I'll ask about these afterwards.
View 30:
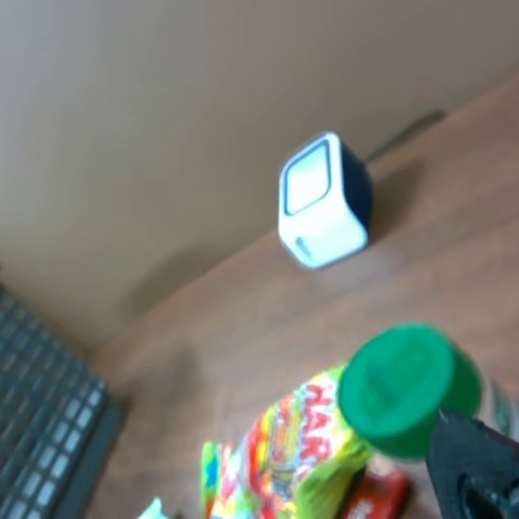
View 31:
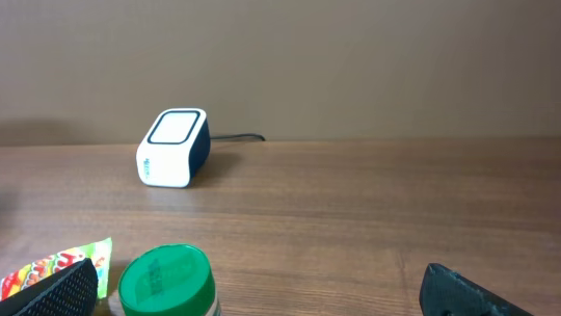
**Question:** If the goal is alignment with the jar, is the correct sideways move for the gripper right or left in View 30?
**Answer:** Right.

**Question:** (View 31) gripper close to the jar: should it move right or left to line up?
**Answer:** Left.

